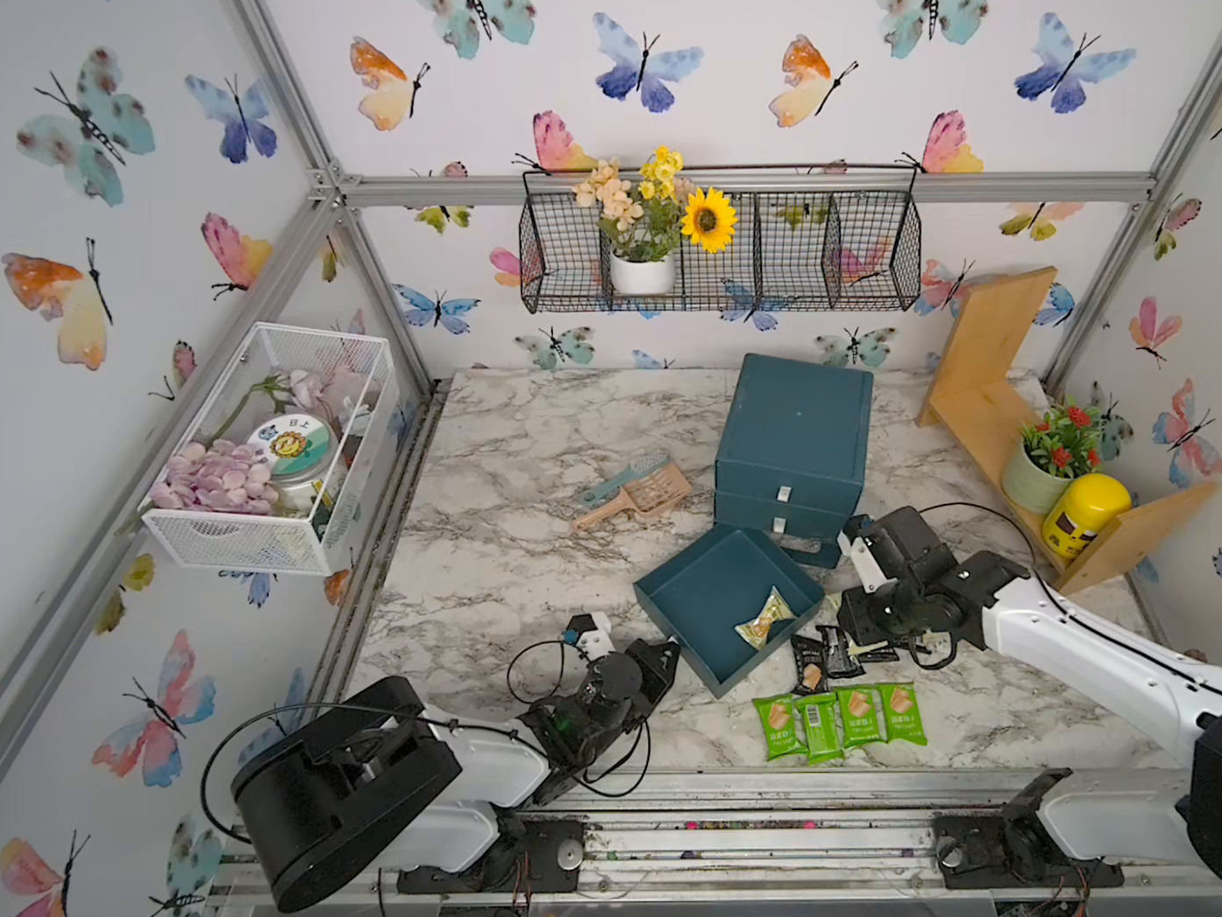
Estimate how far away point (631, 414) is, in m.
1.184
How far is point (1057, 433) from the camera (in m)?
0.888
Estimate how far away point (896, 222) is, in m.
0.970
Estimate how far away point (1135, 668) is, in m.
0.483
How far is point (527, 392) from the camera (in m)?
1.210
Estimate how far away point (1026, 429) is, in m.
0.900
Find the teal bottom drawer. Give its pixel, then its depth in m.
(704, 598), 0.950 m
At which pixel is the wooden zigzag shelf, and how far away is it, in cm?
(972, 408), 110.4 cm
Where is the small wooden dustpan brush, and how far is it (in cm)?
(652, 486), 108.2 cm
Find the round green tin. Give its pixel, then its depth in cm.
(298, 449), 66.5 cm
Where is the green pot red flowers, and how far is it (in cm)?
(1063, 445), 88.3 cm
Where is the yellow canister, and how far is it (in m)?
(1087, 507), 0.843 m
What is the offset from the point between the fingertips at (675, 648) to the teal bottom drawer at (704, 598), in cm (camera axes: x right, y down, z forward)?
3.8, -5.3, 6.7
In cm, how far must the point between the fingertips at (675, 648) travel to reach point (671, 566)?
11.2
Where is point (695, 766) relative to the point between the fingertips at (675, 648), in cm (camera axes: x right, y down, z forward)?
2.8, 12.8, -6.0
